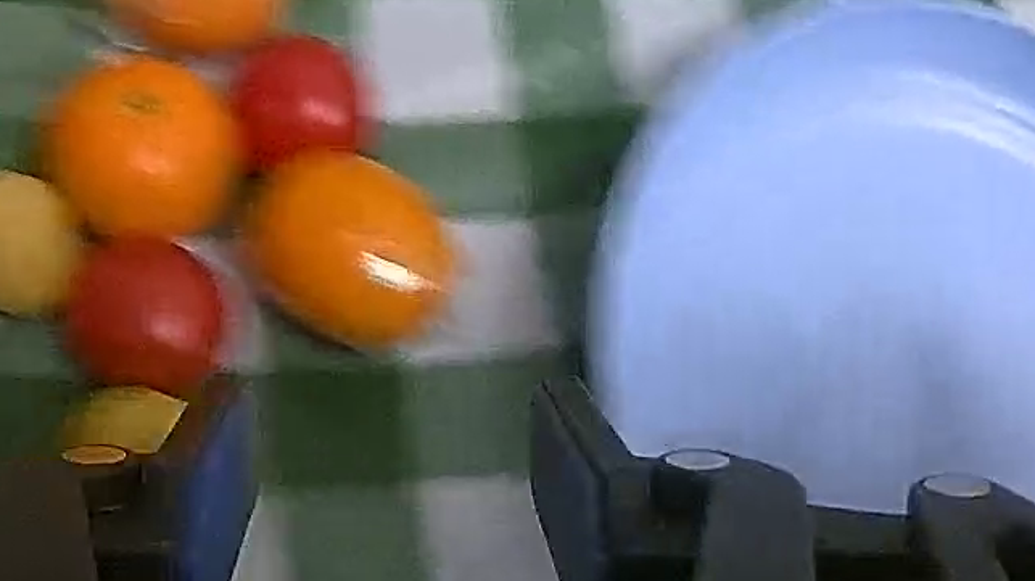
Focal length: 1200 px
**Question:** Do you know how wide the small orange fruit at (142, 148) is?
**Answer:** 39 mm

**Question:** Find the real distance, not the image one, between the round pale blue plastic plate at (866, 229) and the small orange fruit at (142, 148).
**Answer:** 164 mm

**Question:** The round pale blue plastic plate and the small orange fruit at (142, 148): which of them is farther from the lens?
**Answer:** The round pale blue plastic plate

